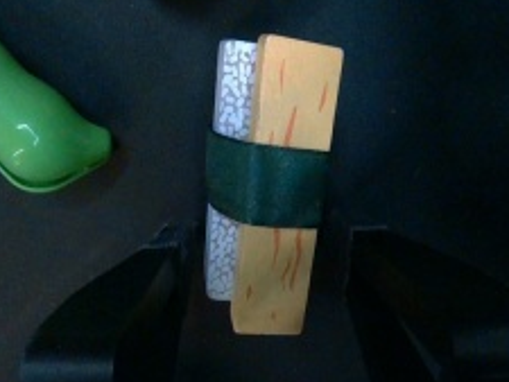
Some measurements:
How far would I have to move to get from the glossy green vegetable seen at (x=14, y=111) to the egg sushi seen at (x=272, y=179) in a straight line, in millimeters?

Around 89 millimeters, point to point.

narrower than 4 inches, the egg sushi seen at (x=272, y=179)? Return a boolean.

True

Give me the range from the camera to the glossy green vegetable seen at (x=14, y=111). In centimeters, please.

The depth is 11.9 centimeters.

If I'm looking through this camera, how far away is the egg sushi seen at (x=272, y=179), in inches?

That's 4.6 inches.

